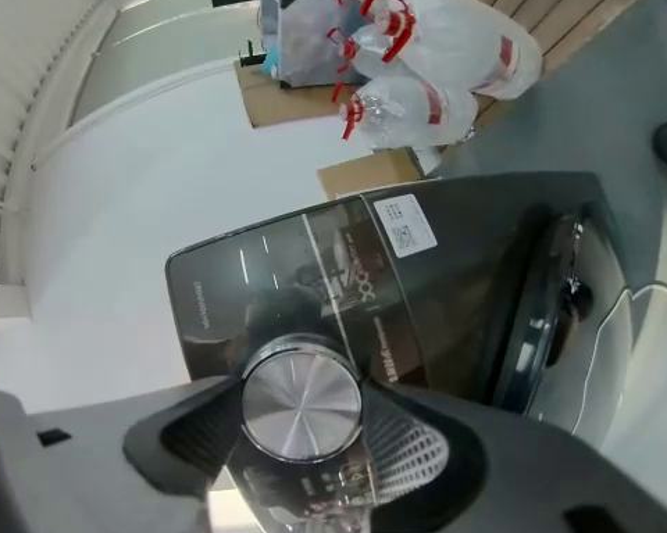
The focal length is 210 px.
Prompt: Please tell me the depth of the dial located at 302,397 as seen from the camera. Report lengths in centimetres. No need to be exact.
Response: 8 centimetres from the camera.

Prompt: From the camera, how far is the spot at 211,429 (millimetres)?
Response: Maybe 58 millimetres.

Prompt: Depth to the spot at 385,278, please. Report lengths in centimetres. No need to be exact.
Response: The spot at 385,278 sits about 13 centimetres away.

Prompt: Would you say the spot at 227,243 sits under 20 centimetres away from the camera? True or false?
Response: true

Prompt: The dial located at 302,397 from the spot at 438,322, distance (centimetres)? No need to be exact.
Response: roughly 9 centimetres

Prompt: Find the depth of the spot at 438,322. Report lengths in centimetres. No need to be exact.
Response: Maybe 13 centimetres.

